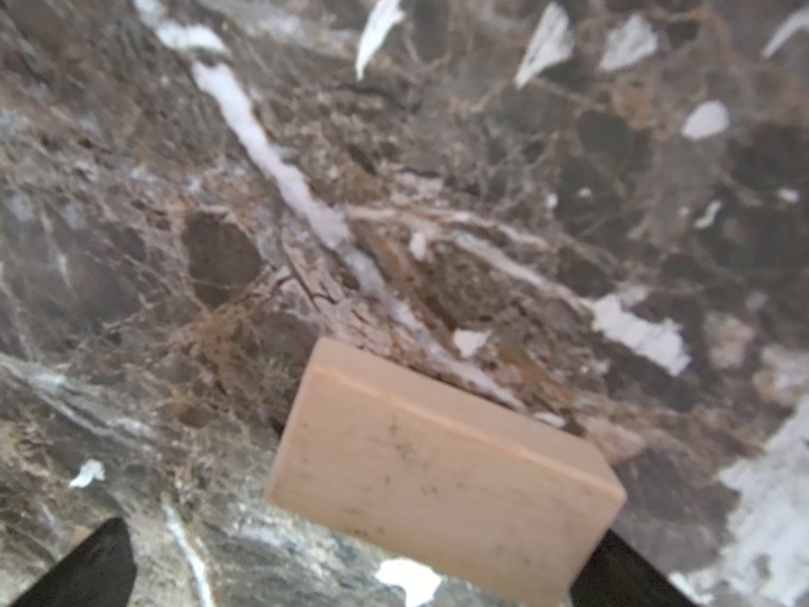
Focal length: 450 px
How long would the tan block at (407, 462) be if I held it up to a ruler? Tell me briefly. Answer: The length of the tan block at (407, 462) is about 6.0 cm.
